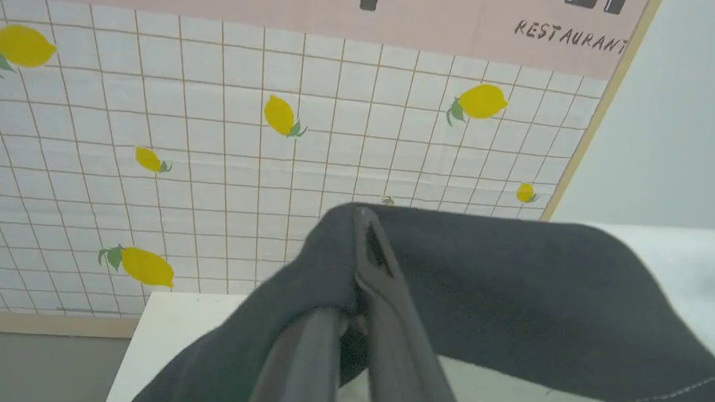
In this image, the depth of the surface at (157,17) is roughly 42.3 centimeters.
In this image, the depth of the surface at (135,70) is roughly 45.2 centimeters.
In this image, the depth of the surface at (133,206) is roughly 56.0 centimeters.
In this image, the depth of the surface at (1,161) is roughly 49.0 centimeters.
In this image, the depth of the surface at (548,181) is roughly 64.1 centimeters.
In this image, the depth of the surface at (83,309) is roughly 66.9 centimeters.
